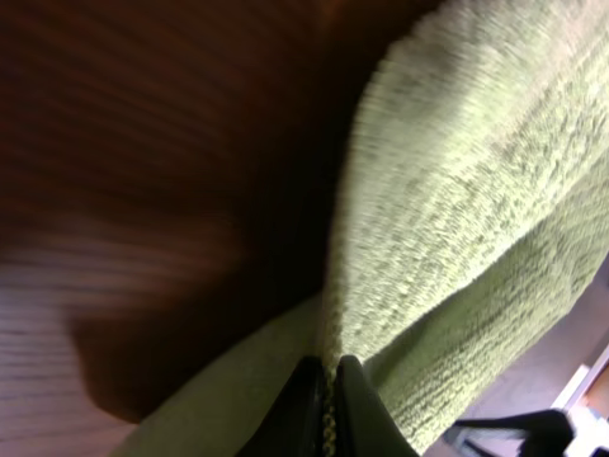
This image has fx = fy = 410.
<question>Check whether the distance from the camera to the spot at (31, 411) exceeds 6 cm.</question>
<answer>yes</answer>
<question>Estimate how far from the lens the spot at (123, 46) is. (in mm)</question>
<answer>75</answer>
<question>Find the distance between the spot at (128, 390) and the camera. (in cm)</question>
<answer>11.6</answer>
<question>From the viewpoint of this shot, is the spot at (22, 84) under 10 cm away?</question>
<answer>yes</answer>
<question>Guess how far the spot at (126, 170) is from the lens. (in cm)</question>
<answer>8.6</answer>
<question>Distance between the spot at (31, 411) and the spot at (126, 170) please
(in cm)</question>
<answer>6.5</answer>
